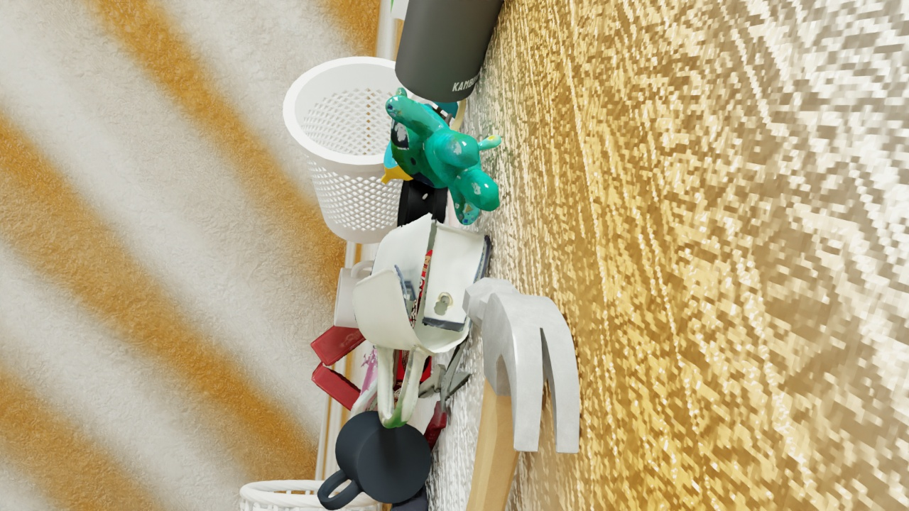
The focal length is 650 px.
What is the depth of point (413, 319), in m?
0.755
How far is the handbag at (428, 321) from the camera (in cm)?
56.0
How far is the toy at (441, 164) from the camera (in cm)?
56.3
